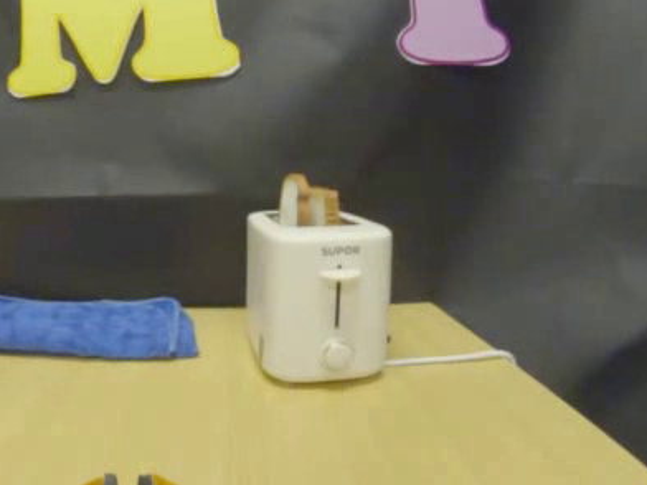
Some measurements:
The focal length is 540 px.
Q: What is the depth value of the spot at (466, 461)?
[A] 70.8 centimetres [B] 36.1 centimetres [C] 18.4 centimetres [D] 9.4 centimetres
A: B
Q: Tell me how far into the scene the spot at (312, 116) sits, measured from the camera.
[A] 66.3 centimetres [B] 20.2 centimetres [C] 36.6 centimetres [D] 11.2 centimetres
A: A
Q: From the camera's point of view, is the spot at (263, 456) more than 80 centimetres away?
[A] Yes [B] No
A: B
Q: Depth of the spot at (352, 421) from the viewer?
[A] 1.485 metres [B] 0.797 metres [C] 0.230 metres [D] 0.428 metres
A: D
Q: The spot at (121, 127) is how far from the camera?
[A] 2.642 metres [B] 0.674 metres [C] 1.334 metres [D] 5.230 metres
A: B
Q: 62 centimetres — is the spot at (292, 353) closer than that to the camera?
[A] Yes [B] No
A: A
